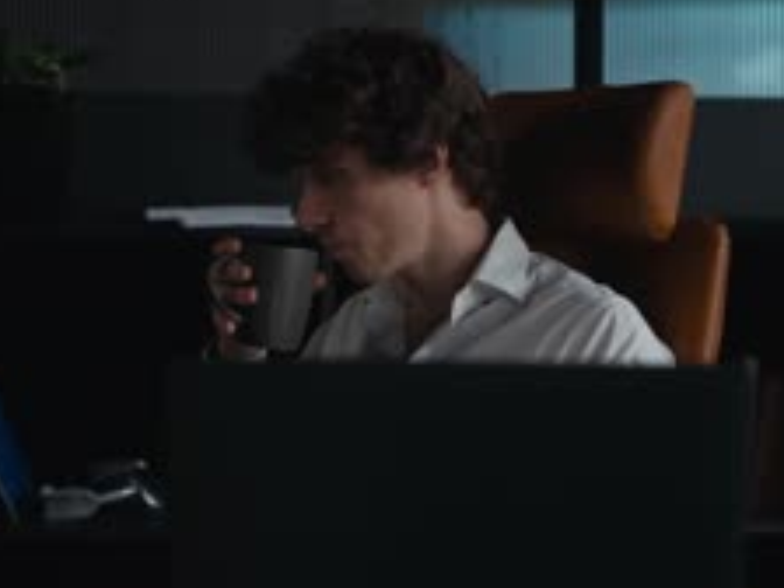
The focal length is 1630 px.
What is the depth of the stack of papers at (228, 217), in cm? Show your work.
Endpoints: (144, 217), (294, 217)
Physical size ~ 22.4 cm
Size in pixels = 294 - 144 = 150 px
Depth = focal length * physical size / size in pixels = 1630 * 22.4 / 150 = 243.4 cm
